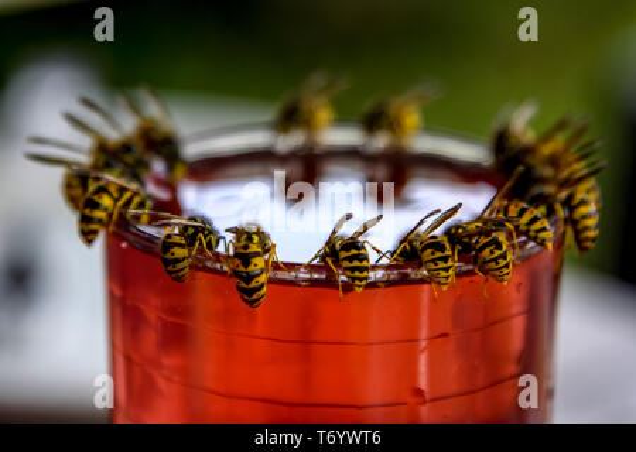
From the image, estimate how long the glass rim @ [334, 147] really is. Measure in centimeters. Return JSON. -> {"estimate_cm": 6.9}
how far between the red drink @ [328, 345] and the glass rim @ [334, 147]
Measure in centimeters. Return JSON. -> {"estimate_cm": 7.2}
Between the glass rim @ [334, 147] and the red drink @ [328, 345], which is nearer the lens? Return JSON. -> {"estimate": "red drink"}
